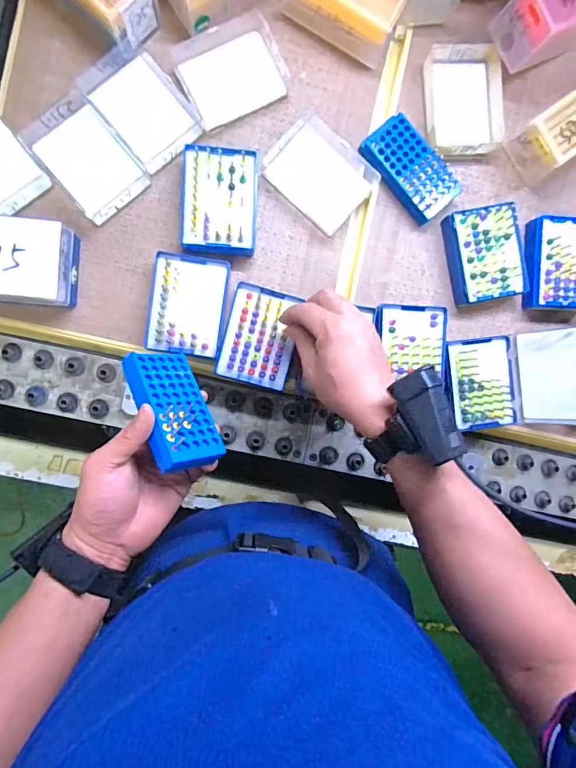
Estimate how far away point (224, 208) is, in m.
0.434
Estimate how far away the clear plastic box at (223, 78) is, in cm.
45.3
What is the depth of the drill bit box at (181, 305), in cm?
45.7
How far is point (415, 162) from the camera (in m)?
0.456
